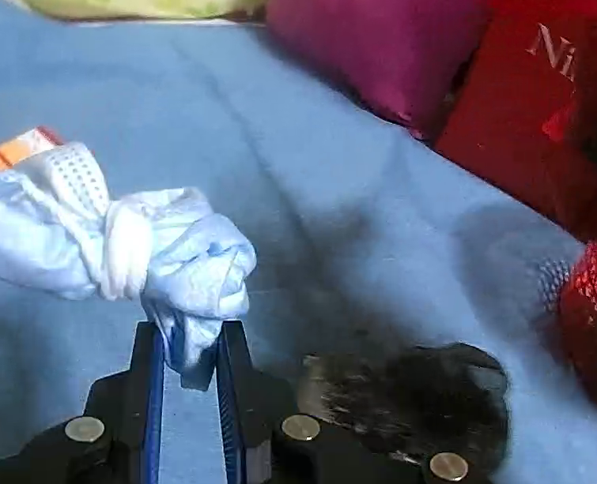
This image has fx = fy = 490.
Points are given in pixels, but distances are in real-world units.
line length point [205, 220] to point [300, 325] ... 19.4 centimetres
point [300, 325] z distance from camera ... 30.3 centimetres
measured distance point [495, 330] to point [491, 99] ... 24.9 centimetres
farthest of point [158, 299] and point [495, 330] ... Point [495, 330]
